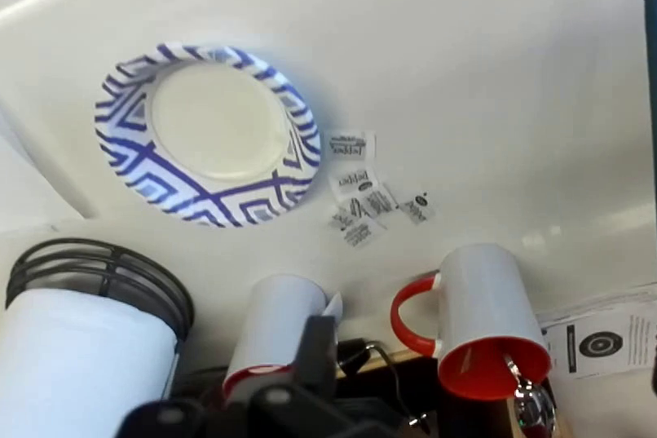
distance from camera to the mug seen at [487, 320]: 46.0 centimeters
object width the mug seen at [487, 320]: 10.1 centimeters
